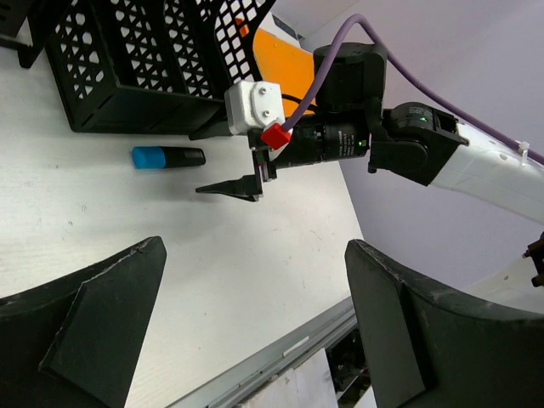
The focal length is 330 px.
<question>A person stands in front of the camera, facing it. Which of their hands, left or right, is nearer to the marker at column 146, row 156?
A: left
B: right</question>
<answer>B</answer>
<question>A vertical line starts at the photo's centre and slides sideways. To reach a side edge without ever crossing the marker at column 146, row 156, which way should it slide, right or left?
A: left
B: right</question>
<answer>B</answer>
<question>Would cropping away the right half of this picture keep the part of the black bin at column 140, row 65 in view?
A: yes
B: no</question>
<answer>A</answer>
